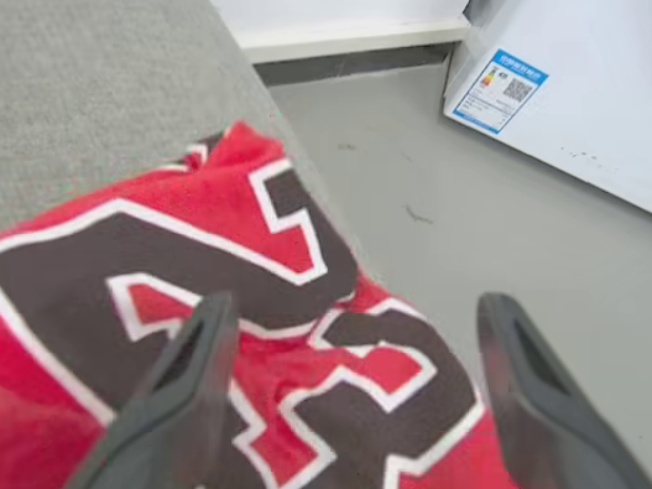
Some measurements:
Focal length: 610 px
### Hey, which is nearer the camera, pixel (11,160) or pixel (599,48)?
pixel (11,160)

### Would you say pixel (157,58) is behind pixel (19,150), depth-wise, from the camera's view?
Yes.

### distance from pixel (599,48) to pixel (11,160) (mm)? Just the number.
635

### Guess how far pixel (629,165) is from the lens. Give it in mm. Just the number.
710

